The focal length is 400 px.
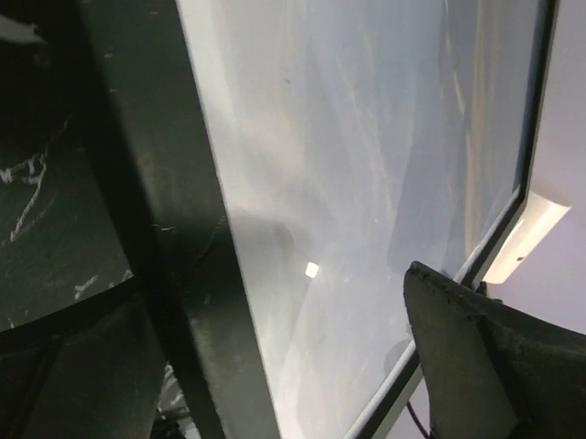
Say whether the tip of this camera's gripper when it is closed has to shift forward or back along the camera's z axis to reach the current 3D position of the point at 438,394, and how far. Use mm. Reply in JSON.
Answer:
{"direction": "back", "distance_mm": 40}

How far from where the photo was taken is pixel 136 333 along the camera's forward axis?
0.104 metres

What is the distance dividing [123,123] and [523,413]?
0.286 ft

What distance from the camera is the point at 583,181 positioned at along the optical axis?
0.722m

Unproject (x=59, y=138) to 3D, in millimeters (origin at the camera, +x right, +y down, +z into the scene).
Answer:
(-88, -31, 149)

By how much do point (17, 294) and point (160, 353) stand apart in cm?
10.8

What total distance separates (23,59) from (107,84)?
8.2cm

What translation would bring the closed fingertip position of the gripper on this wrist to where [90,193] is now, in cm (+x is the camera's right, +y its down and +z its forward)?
(-9.1, -3.1, 2.9)

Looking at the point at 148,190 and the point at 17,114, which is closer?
the point at 148,190

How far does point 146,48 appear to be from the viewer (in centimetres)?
7.0

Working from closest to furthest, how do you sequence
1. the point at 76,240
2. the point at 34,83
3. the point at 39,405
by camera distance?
the point at 39,405 → the point at 34,83 → the point at 76,240

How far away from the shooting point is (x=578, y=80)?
0.576 metres

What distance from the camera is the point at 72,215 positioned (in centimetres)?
17.8

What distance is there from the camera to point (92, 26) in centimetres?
6.3

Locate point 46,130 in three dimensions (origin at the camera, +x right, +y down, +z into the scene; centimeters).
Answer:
(-8.9, -3.2, 14.3)

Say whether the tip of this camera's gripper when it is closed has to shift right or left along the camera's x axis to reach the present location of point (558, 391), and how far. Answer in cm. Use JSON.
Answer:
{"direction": "right", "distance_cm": 4.1}

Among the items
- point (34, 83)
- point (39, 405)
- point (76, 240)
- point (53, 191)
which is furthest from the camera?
point (76, 240)

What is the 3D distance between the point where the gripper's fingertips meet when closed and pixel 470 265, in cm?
24.6

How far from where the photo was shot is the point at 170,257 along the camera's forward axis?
0.272ft

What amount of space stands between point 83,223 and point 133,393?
111mm

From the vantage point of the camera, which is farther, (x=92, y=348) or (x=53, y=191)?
(x=53, y=191)

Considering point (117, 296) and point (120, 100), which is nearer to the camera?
point (120, 100)

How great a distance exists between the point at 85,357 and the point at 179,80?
0.058 meters

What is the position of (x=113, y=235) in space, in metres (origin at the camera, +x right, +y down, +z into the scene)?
(-0.094, 0.008, 0.207)

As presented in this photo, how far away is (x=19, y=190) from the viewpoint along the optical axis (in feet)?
0.492

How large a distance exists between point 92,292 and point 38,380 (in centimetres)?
17.5

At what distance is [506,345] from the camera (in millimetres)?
75
